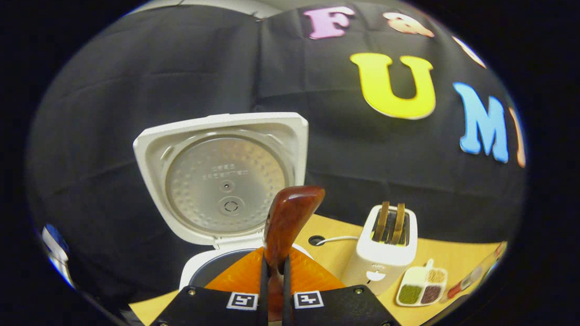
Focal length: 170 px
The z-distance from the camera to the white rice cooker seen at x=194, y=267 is 7.3 in.
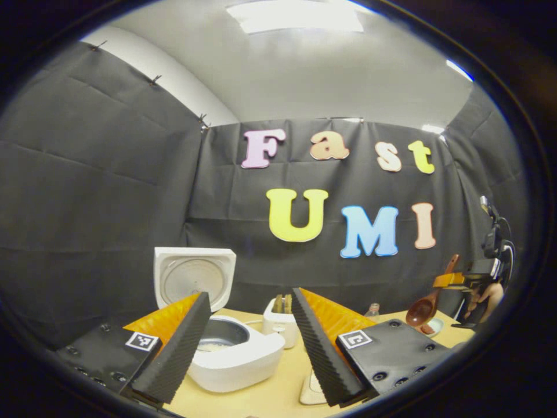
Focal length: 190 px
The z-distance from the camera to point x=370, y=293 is 34.1 in.
